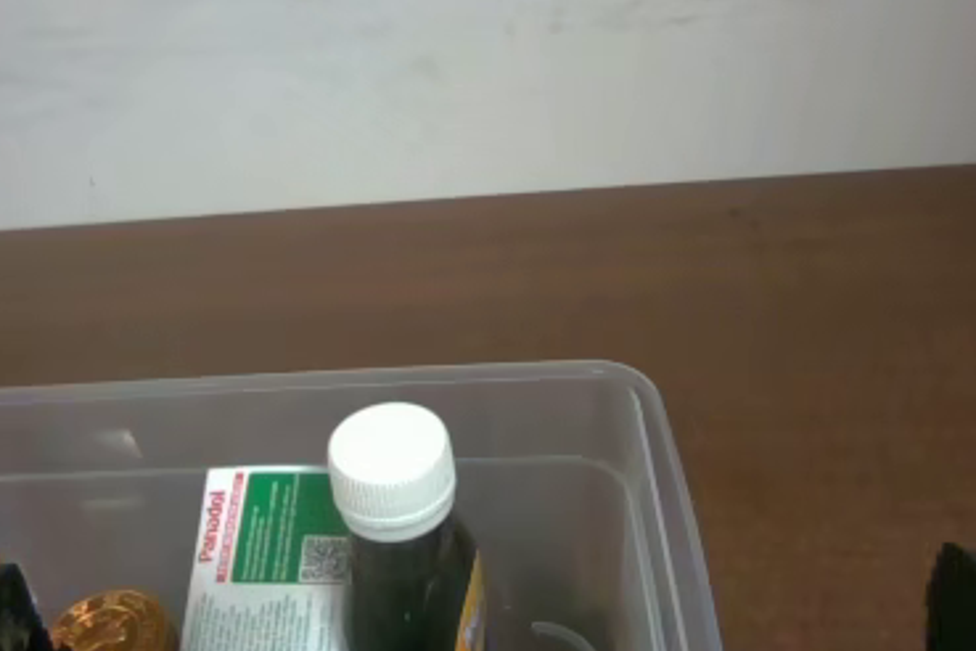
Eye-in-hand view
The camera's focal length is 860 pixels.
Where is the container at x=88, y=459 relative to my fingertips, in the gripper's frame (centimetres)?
13.1 centimetres to the left, 11.1 centimetres down, 18.4 centimetres forward

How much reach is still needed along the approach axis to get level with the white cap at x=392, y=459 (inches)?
~3.9 inches

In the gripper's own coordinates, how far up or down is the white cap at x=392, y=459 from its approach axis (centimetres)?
5.0 centimetres down

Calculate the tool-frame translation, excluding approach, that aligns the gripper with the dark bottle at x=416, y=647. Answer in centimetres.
0.8 centimetres to the left, 10.2 centimetres down

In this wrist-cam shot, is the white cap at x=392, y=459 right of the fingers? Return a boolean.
false

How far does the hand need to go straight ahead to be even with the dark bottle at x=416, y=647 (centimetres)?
~9.1 centimetres

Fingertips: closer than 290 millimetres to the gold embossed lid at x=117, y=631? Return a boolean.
true

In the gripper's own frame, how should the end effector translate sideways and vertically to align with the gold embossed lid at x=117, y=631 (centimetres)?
9.4 centimetres to the left, 11.7 centimetres down

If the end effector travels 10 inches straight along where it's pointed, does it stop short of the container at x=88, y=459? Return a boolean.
false

